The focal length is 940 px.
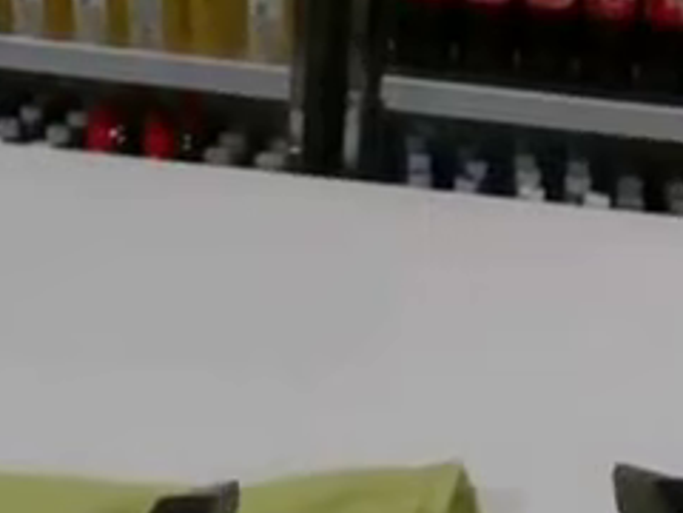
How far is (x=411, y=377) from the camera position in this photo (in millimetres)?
470

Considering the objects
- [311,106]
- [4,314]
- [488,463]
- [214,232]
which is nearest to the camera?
[488,463]

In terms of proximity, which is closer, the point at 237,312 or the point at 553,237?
the point at 237,312

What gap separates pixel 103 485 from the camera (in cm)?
38.9

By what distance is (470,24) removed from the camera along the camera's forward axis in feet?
3.727

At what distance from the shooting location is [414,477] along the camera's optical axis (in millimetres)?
380

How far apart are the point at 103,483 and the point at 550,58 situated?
893mm

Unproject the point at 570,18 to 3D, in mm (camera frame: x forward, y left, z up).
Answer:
(1114, -274, 282)

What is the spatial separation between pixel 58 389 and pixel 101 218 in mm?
177

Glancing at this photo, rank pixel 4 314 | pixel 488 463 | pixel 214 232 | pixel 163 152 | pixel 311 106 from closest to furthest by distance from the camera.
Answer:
pixel 488 463 → pixel 4 314 → pixel 214 232 → pixel 311 106 → pixel 163 152

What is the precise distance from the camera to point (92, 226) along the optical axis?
1.932 feet

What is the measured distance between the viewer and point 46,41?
1.188 m

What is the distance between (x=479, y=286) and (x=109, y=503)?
0.257 m

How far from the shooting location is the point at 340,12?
1.043 meters

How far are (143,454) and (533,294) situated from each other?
9.81 inches

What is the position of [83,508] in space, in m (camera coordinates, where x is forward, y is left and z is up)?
(0.377, 0.102, -0.100)

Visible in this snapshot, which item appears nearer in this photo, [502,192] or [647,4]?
[647,4]

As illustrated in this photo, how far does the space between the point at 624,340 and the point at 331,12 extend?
63.8cm

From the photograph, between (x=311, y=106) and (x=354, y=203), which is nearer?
(x=354, y=203)

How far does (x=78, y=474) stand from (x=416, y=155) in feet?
3.301

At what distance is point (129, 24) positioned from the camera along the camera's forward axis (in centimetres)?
119.9

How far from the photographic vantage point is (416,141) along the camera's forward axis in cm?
137.9

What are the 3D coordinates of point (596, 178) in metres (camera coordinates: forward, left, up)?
(1.331, -0.366, 0.111)
